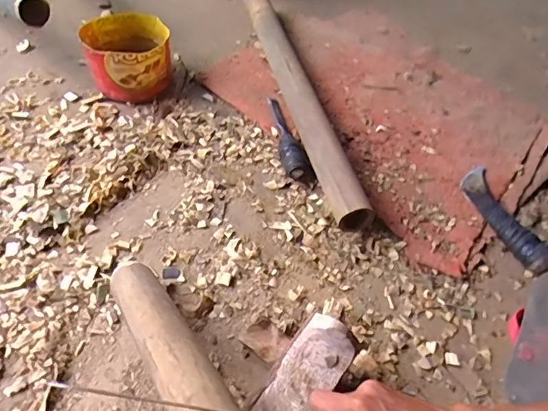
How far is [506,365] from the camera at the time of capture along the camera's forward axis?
59.2 centimetres

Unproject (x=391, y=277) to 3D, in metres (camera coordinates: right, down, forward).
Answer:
(0.166, 0.102, 0.660)

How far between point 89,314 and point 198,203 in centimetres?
22.4

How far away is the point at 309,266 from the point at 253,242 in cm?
9.2

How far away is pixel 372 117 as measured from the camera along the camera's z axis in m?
0.856

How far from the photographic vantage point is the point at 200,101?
2.869 ft

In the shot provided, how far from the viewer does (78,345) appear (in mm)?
588

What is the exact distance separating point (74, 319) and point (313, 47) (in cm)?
72.1

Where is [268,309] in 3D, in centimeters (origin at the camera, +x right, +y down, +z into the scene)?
(-0.7, 14.0, 62.8)

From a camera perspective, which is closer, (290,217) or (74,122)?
(290,217)

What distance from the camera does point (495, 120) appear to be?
819 mm

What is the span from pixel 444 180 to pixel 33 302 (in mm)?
640

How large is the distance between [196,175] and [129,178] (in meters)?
0.106

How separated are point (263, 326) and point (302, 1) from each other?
0.875 meters

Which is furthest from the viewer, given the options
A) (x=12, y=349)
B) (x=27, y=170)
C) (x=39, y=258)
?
(x=27, y=170)

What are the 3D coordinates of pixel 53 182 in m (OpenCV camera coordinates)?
(-0.343, -0.036, 0.723)

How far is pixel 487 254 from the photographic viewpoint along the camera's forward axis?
680 millimetres

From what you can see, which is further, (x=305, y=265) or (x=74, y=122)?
(x=74, y=122)

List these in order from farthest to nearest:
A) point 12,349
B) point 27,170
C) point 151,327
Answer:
point 27,170 > point 12,349 > point 151,327

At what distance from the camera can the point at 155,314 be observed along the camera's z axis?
501mm

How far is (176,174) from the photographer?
76.1 cm

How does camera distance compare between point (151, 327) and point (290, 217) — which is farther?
point (290, 217)

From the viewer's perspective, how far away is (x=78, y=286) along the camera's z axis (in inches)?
24.77
